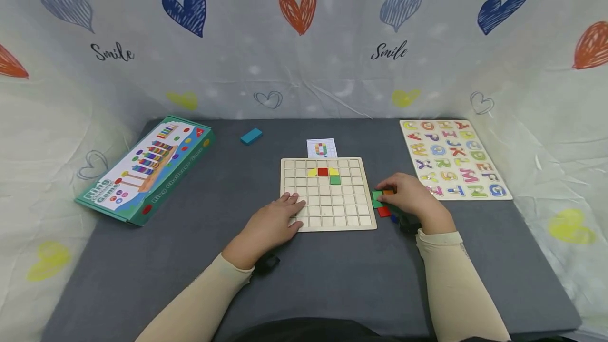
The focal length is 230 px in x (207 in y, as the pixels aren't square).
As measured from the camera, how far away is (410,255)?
48.5 centimetres

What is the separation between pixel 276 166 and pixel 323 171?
125 millimetres

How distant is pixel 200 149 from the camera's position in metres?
0.610

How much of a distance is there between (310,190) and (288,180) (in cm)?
6.4

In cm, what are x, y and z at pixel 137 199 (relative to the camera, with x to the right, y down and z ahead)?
(-36.6, 7.0, 50.1)

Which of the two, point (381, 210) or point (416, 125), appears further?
point (416, 125)

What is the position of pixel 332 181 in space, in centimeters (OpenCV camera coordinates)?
(7.4, 3.1, 58.5)

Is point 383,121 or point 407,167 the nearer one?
point 407,167

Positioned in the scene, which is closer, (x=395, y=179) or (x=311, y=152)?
(x=395, y=179)

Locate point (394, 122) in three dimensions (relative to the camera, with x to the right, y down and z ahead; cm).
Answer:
(29.1, -17.3, 71.7)

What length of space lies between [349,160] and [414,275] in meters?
0.330

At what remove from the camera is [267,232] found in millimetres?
415

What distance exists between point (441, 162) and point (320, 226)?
0.388 metres

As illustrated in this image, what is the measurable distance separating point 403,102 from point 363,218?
39.6 centimetres

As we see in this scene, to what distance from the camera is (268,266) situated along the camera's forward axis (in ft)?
1.486

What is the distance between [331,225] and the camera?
520mm

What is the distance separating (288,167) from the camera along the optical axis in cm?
60.4

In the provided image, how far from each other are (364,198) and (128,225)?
1.806ft

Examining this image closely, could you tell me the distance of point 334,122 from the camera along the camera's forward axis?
713mm

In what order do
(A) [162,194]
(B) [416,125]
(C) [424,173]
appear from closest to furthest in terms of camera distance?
1. (A) [162,194]
2. (C) [424,173]
3. (B) [416,125]

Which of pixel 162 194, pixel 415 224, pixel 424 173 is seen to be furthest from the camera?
pixel 424 173

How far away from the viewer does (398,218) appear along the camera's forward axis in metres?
0.501

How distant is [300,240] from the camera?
0.503 metres
